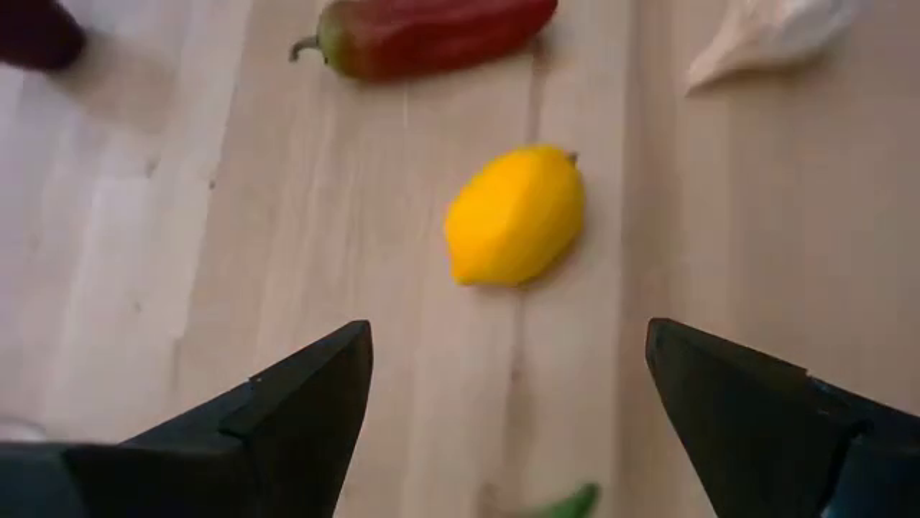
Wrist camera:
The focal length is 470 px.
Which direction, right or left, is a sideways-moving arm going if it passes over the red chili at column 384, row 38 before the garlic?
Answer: right
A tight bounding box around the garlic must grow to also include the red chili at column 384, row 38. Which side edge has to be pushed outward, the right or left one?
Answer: left
